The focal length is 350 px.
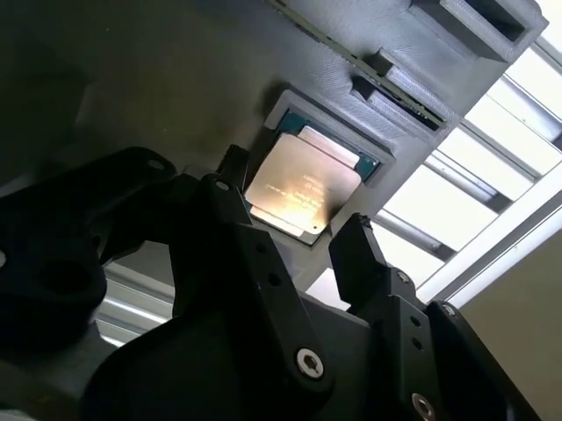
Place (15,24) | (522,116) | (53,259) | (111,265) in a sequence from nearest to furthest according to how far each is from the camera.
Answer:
(53,259)
(15,24)
(522,116)
(111,265)

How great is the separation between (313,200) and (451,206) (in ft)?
0.269

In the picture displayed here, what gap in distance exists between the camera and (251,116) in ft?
0.495

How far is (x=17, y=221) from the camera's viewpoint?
0.215 feet

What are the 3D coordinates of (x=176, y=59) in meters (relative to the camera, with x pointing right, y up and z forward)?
(-0.042, 0.061, 0.139)

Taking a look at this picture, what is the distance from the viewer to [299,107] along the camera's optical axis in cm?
13.7

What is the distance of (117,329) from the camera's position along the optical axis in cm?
23.2

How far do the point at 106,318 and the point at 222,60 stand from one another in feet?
0.601

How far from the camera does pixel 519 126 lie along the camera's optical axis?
162 mm

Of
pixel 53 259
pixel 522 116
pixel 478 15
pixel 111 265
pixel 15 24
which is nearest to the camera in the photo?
pixel 53 259

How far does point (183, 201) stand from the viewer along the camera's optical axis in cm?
10.5

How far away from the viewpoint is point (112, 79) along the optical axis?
142mm

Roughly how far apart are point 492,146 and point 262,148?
112 mm

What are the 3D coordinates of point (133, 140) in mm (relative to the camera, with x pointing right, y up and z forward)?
(-67, 31, 156)

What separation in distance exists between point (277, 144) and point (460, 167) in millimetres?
96

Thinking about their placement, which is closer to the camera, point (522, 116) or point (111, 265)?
point (522, 116)

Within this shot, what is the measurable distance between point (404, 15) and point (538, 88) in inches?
2.91

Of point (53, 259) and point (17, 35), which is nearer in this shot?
point (53, 259)

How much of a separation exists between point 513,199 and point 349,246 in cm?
10.7

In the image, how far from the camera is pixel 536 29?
0.372 feet

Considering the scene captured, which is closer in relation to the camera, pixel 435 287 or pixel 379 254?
pixel 379 254

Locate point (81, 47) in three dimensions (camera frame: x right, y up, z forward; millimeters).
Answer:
(-79, 64, 136)

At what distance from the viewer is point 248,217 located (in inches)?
3.93
